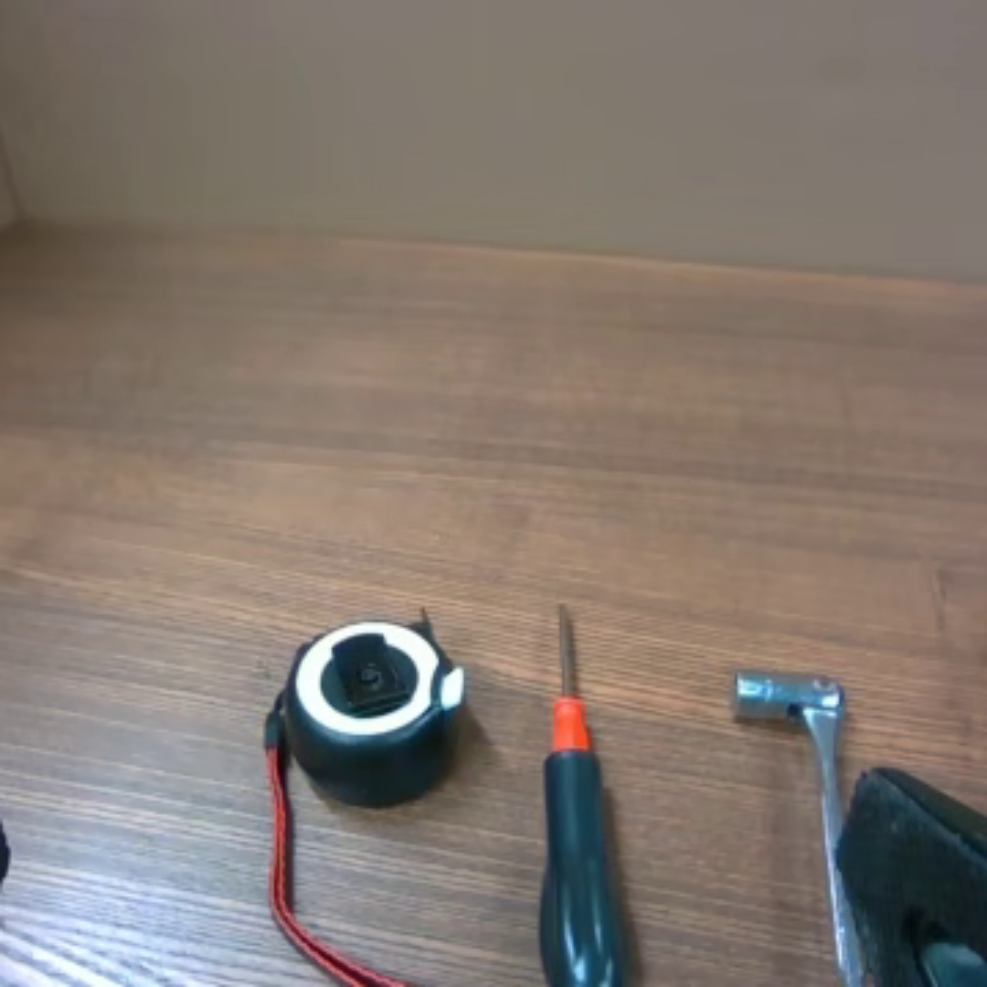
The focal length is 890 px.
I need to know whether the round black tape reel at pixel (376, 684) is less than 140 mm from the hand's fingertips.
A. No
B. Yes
A.
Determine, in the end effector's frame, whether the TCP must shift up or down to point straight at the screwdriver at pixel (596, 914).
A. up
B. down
B.
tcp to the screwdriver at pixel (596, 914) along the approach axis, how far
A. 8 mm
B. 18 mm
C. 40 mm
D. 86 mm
D.
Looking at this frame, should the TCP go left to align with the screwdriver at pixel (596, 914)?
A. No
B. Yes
A.
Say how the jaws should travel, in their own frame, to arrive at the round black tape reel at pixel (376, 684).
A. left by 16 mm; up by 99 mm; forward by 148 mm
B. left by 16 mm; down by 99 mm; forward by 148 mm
B.
